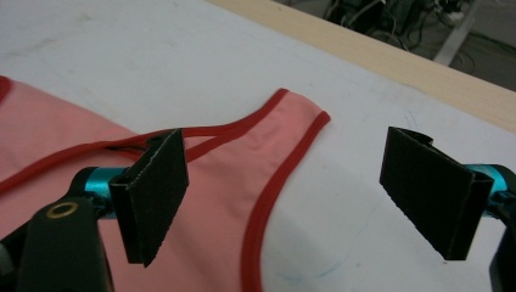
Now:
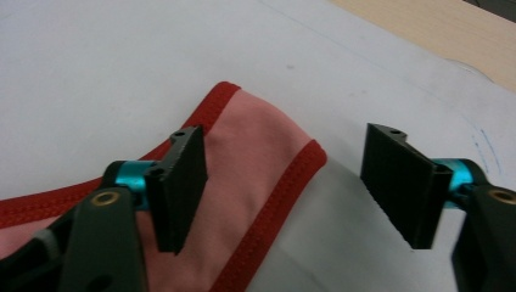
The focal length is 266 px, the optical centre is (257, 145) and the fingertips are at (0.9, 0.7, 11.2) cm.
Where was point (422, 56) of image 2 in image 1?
[382, 79]
